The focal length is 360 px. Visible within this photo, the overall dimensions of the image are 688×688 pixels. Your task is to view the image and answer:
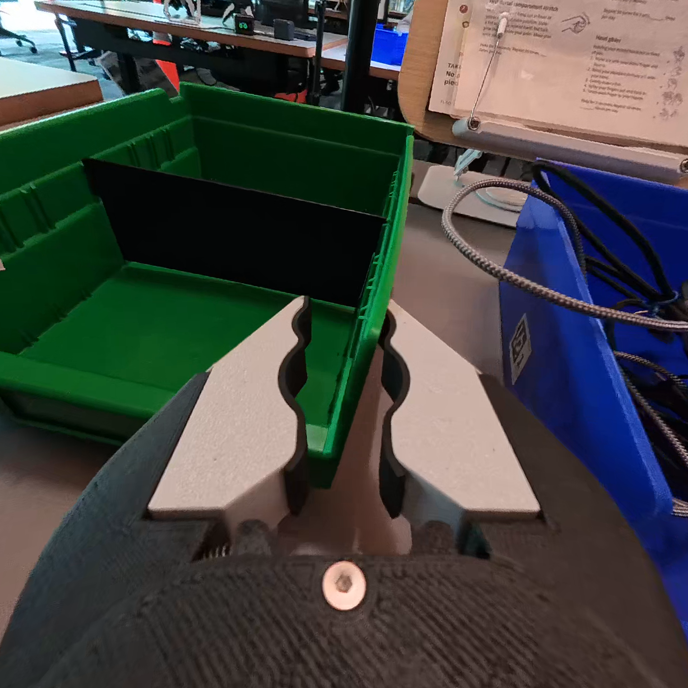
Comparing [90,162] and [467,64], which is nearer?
[90,162]

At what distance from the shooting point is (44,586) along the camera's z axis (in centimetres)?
5.4

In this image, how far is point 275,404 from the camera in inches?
3.30

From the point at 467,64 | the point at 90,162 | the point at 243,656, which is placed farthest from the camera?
the point at 467,64

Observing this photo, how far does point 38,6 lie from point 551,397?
2.40m

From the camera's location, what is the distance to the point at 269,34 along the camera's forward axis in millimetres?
1472

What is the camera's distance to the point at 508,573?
2.06 inches

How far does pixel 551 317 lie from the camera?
179 millimetres

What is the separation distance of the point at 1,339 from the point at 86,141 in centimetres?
13.1

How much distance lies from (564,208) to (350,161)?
187mm

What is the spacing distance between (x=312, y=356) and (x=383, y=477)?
161 mm

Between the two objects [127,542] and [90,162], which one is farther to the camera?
[90,162]

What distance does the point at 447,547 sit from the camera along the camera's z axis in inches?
2.30

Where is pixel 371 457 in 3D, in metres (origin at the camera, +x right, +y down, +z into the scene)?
(0.015, 0.059, 0.195)

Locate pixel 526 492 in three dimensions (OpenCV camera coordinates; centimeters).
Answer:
(3.3, 2.7, 6.7)

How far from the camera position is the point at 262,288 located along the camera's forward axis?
0.27 meters

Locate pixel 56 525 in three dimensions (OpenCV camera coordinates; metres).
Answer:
(-0.120, 0.076, 0.155)

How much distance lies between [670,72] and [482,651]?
0.47 metres

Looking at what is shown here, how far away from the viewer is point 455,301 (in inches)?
12.03

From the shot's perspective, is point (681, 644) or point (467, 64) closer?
point (681, 644)

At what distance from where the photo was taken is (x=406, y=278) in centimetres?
32.2

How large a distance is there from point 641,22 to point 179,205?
414mm

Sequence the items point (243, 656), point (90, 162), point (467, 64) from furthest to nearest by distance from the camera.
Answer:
point (467, 64) → point (90, 162) → point (243, 656)
